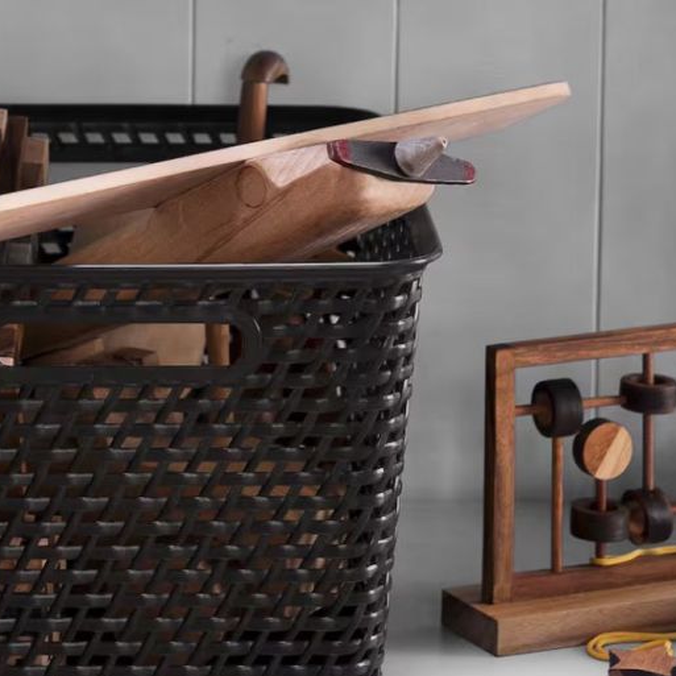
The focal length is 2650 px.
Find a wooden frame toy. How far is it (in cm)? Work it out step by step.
Pixel: (602, 517)
Endpoints: (568, 643), (642, 327)
Size in the image = √((642 − 568)² + (643 − 327)²) = 325 px
Actual size ≈ 15.2 cm
Distance = focal length × actual size ÷ size in the image = 2650 × 15.2 ÷ 325 = 123.9 cm
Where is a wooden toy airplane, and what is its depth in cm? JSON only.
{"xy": [231, 194], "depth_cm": 109.1}
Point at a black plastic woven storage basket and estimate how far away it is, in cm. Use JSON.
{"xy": [107, 464], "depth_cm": 109.0}
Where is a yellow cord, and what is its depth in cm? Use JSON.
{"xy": [672, 635], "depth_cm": 123.4}
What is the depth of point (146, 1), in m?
1.36
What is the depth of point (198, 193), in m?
1.11
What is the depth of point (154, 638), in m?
1.11
